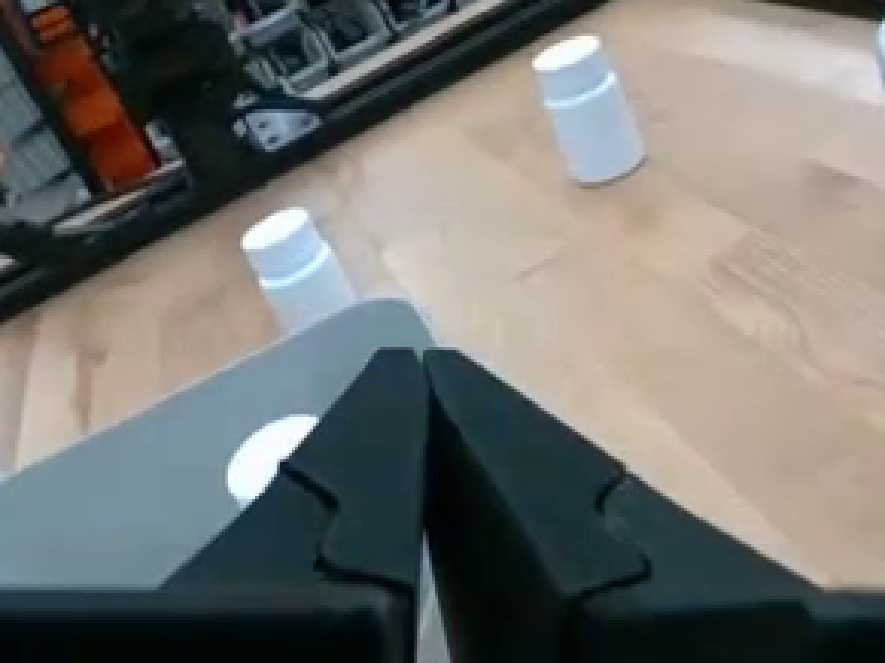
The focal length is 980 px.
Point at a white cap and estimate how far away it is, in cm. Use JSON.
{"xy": [284, 241], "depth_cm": 46.7}
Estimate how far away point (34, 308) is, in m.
0.763
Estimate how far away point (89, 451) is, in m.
0.349
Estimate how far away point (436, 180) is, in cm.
62.7
